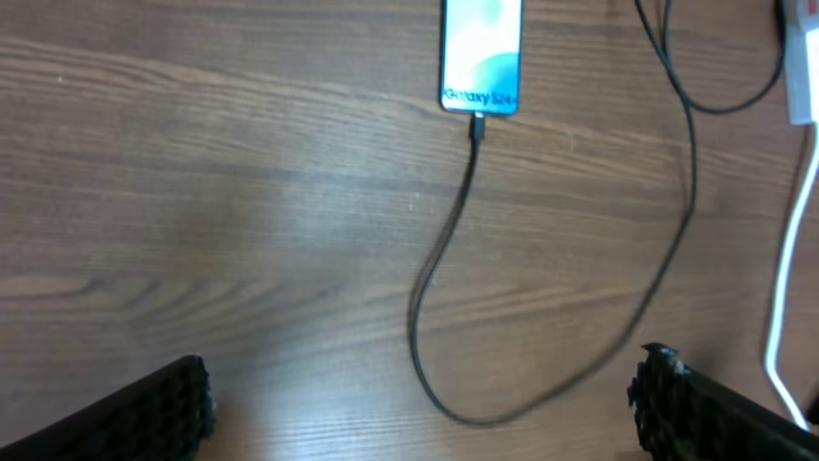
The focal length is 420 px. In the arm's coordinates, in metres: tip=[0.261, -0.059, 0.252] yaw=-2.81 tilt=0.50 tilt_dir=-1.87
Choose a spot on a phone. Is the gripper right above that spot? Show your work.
Phone: at (483, 58)
Spot straight below the gripper: (310, 253)
Gap right in the image ≈ 0.150 m
Gap up in the image ≈ 0.172 m
Image right, in the arm's axes = (cos(yaw), sin(yaw)) = (cos(-2.81), sin(-2.81)) = (-0.946, -0.326)
Image up, in the arm's axes = (-sin(yaw), cos(yaw)) = (0.326, -0.946)
Move = gap right * image right + gap up * image up = 0.150 * (-0.946, -0.326) + 0.172 * (0.326, -0.946) = (-0.086, -0.212) m
New position = tip + move = (0.261, -0.059) + (-0.086, -0.212) = (0.175, -0.271) m
Length of the move = sqrt((-0.086)^2 + (-0.212)^2) = 0.229 m
Lined up (within 0.02 m)? 0.229 >= 0.02, so no
